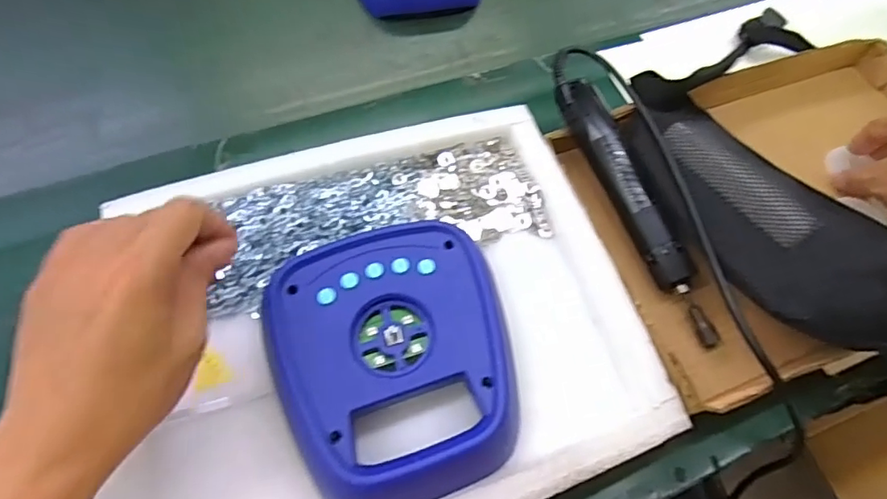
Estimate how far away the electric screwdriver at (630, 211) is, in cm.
46.0
